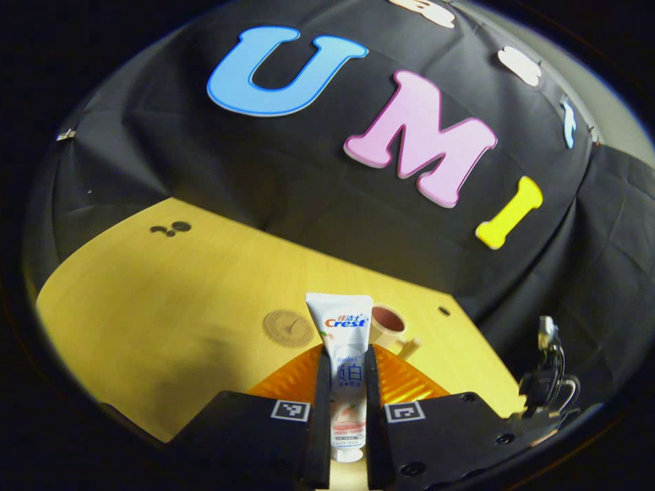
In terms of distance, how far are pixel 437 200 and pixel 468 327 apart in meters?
0.53

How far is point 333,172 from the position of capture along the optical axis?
48.8cm

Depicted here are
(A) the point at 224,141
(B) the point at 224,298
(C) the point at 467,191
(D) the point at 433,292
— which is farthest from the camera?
(D) the point at 433,292

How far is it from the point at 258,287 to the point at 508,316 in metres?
1.02

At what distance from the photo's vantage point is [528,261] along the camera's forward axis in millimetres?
647

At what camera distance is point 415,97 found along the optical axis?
14.05 inches

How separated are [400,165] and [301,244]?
36.6cm

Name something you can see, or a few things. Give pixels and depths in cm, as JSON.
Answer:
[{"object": "toothpaste", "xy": [344, 368], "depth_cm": 10.5}]

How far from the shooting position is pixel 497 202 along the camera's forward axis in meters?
0.52

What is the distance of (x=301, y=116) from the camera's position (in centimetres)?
39.5

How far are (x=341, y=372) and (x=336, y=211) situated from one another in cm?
49.2

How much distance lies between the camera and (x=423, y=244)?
623 millimetres

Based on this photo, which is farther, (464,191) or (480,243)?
(480,243)

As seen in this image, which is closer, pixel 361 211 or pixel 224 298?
pixel 224 298

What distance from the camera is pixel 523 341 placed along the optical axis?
559mm

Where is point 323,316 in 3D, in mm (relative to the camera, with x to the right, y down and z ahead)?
(-3, 44, 113)

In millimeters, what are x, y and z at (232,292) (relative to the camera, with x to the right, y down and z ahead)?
(-183, 98, 381)

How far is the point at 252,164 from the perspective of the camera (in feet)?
1.54
